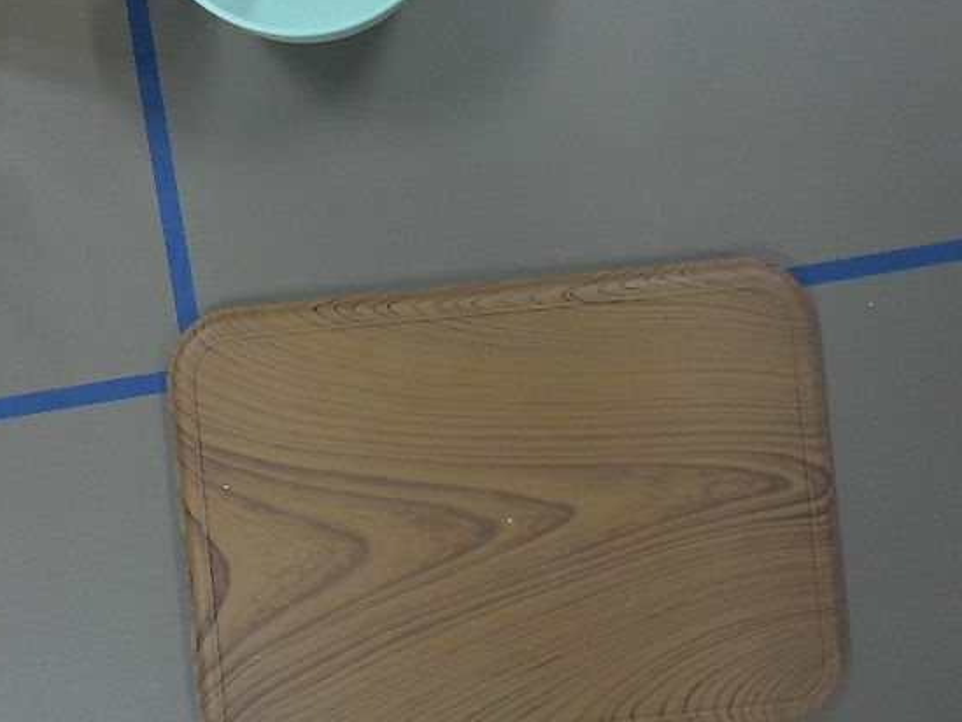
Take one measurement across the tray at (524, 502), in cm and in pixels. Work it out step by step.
Physical span ≈ 29.5 cm
Edge pixels: (186, 542), (830, 483)
Span in the image = sqrt((830 - 186)^2 + (542 - 483)^2) = 647 px
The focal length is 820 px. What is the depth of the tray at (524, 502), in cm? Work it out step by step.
Depth = focal length * physical span / span in the image = 820 * 29.5 / 647 = 37.4 cm
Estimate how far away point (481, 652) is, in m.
0.361
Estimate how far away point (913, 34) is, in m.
0.391
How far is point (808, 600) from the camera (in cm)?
36.9
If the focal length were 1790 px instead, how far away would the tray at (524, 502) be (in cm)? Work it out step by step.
Depth = focal length * physical span / span in the image = 1790 * 29.5 / 647 = 81.6 cm
